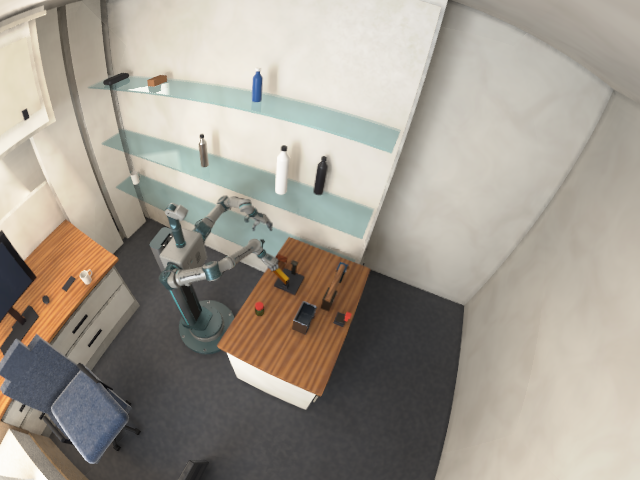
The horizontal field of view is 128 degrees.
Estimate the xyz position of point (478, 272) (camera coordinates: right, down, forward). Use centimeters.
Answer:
(161.8, 33.2, 261.3)

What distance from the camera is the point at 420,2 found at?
3.148 feet

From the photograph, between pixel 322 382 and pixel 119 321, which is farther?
pixel 119 321

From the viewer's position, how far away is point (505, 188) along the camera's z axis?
1.958 meters

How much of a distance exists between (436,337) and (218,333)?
6.984 ft

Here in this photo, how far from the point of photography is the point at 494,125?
5.551ft

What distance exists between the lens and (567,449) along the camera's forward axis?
0.743 m

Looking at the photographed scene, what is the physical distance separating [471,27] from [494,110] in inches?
23.97

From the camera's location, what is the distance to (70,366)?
131.8cm

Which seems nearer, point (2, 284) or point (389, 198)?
point (2, 284)

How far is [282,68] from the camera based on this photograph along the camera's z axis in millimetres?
1448

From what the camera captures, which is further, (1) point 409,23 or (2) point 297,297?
(2) point 297,297

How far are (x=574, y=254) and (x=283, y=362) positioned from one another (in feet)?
6.532

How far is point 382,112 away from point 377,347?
204.7cm

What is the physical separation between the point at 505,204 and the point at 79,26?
3.841m

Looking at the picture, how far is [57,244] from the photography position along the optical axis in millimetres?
1834

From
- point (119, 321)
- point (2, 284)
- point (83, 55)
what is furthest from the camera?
point (119, 321)

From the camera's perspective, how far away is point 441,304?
297.0 centimetres

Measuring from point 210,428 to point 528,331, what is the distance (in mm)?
2514

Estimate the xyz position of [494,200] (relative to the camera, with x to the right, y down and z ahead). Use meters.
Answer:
(1.450, -0.328, 2.068)

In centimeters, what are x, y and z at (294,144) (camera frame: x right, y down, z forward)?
(-16.5, -61.7, 178.1)

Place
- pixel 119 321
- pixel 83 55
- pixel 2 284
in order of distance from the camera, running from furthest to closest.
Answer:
1. pixel 119 321
2. pixel 83 55
3. pixel 2 284

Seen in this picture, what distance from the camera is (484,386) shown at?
183.7 centimetres
